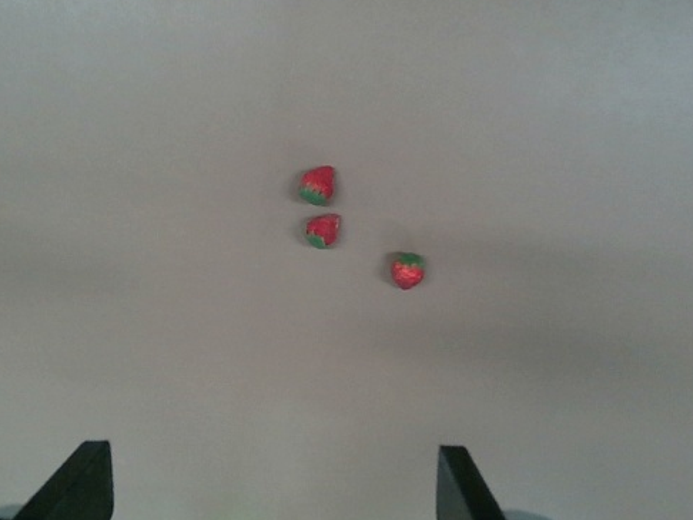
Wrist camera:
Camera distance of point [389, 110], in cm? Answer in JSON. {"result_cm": 50.4}
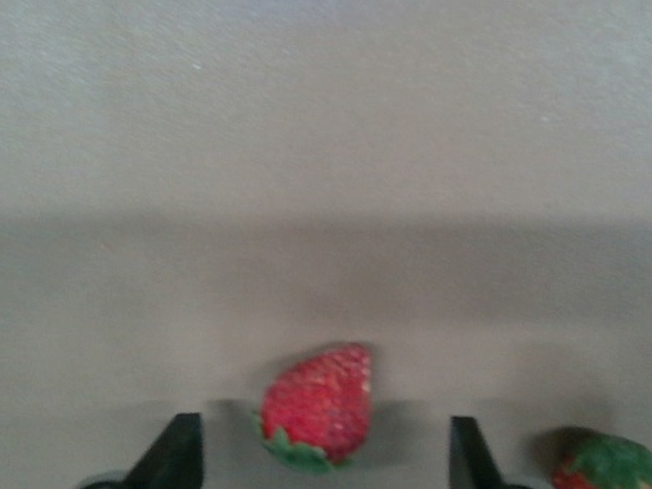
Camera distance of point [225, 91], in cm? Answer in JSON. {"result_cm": 14.8}
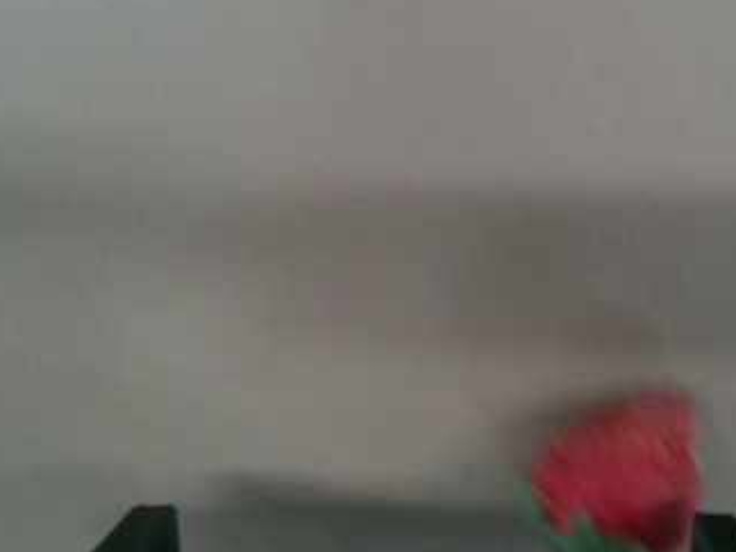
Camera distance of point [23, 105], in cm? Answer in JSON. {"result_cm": 16.0}
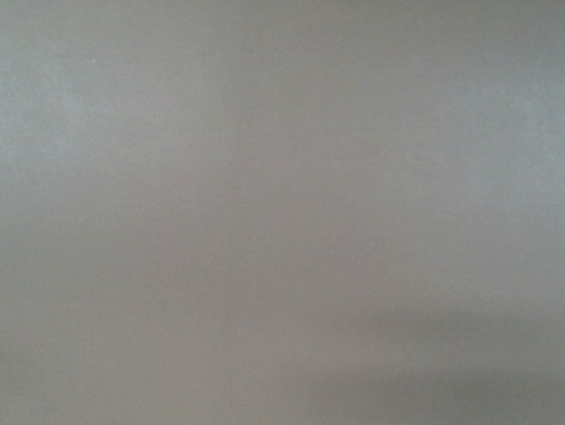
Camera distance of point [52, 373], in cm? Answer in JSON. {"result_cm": 56.0}
